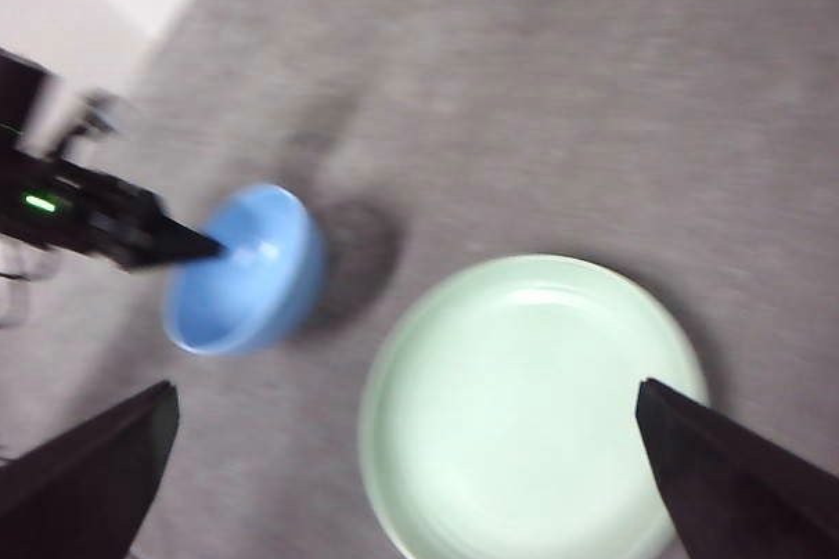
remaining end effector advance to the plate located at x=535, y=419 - 20.5 cm
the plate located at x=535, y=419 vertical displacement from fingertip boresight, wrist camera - Down: 15.6 cm
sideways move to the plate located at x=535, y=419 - Right: 7.6 cm
